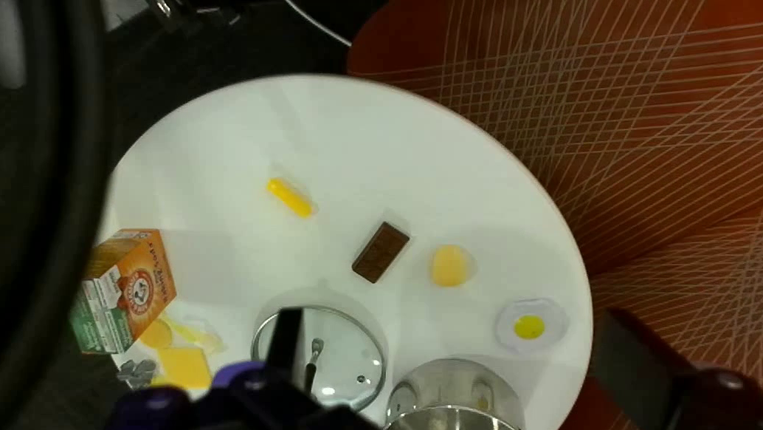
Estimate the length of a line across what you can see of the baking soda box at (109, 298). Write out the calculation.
Real span ~ 13.7 cm
Endpoints: (76, 335), (162, 242)
Span in the image = sqrt((162 - 76)**2 + (335 - 242)**2) = 127 px
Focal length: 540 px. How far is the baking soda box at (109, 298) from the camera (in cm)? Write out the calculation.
Distance from the camera = focal length * real span / span in the image = 540 * 13.7 / 127 = 58.3 cm
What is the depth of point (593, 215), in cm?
80.6
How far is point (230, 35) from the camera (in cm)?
132.1
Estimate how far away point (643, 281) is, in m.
0.753
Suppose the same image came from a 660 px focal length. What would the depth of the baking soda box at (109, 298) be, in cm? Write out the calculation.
Distance from the camera = focal length * real span / span in the image = 660 * 13.7 / 127 = 71.2 cm
